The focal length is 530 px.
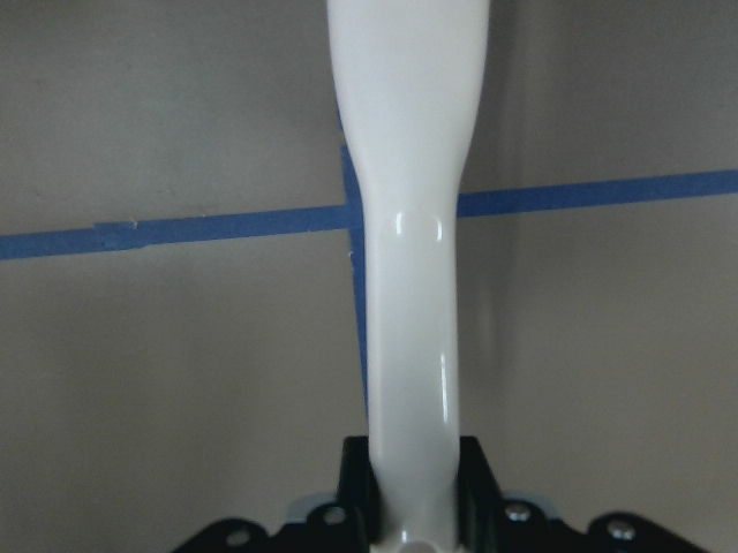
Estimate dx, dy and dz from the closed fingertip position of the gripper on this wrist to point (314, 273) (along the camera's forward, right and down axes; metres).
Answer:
(0.062, -0.036, -0.060)

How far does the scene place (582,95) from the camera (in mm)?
200

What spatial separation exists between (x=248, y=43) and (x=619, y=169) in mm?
150

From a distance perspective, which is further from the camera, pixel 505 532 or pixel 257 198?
pixel 257 198

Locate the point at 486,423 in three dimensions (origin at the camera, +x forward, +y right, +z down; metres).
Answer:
(0.257, 0.053, 0.073)

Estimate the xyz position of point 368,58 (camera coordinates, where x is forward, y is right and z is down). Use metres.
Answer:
(0.124, -0.002, -0.050)

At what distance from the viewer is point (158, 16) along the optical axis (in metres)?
0.18

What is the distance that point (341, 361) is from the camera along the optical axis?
240 millimetres

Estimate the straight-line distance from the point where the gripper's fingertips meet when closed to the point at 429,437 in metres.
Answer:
0.04

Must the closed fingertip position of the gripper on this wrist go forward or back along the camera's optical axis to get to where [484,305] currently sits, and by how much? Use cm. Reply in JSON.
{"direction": "forward", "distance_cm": 7.4}

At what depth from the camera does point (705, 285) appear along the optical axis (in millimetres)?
237

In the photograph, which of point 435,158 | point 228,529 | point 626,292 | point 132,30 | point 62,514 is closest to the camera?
point 228,529

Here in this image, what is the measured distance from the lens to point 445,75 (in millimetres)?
125

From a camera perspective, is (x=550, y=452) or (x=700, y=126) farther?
(x=550, y=452)

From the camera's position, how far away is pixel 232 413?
0.809 feet

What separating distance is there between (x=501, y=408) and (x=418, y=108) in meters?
0.17

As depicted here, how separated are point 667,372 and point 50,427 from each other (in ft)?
0.95

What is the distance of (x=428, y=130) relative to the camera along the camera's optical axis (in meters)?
0.13

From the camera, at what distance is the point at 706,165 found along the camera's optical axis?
0.21m

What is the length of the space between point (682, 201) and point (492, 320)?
3.62 inches

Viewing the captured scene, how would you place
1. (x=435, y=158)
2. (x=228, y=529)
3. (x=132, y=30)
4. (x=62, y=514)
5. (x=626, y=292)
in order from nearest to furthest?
(x=228, y=529)
(x=435, y=158)
(x=132, y=30)
(x=626, y=292)
(x=62, y=514)

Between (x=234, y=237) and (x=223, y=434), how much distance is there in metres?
0.10

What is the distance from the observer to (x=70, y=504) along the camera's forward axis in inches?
10.32

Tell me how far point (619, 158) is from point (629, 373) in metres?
0.10

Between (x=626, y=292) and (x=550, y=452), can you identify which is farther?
(x=550, y=452)

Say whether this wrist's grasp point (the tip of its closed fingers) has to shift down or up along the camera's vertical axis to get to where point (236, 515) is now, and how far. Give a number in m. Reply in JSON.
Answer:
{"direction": "down", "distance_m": 0.064}

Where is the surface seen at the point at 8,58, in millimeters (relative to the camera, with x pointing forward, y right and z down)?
(182, -126, -74)
